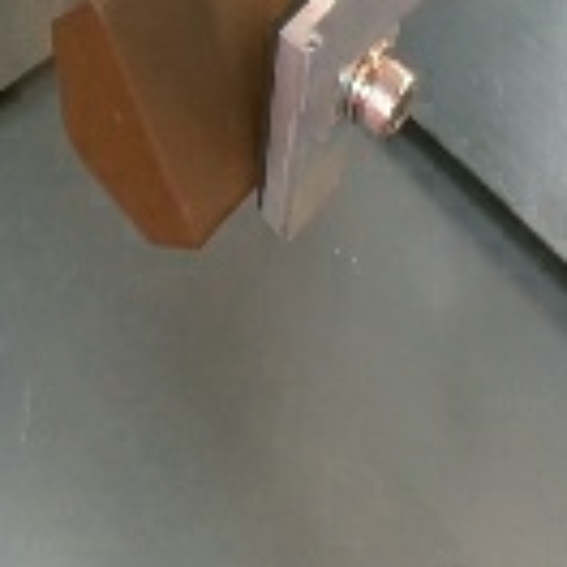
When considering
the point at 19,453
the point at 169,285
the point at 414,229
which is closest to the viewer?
the point at 19,453

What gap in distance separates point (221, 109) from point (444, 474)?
14.7 centimetres

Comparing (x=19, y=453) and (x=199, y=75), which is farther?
(x=19, y=453)

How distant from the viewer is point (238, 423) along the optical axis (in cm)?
22.7

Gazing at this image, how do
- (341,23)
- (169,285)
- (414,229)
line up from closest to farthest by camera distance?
(341,23) → (169,285) → (414,229)

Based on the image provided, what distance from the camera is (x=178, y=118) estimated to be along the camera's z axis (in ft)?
0.388

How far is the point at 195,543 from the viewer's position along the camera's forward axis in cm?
20.7

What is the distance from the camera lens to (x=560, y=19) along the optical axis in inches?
10.58

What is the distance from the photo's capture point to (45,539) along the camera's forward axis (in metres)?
0.198

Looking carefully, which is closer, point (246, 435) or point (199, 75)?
point (199, 75)

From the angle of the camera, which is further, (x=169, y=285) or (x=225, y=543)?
(x=169, y=285)

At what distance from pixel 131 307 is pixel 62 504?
0.190 ft

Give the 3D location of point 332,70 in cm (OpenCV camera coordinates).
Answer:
(0.8, -2.6, 11.1)

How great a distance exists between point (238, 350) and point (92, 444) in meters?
0.056

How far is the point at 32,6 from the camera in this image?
258 millimetres

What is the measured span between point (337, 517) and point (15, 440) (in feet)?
0.344

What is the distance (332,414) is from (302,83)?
0.140 meters

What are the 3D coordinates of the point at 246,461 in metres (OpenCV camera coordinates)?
(-0.012, 0.043, 0.221)

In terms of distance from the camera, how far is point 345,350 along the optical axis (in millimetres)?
247

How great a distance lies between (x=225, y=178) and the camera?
0.126 m

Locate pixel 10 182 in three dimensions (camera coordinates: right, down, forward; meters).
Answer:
(-0.106, -0.029, 0.247)

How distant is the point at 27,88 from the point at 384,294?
0.158 meters

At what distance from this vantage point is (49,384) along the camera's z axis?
0.218 metres
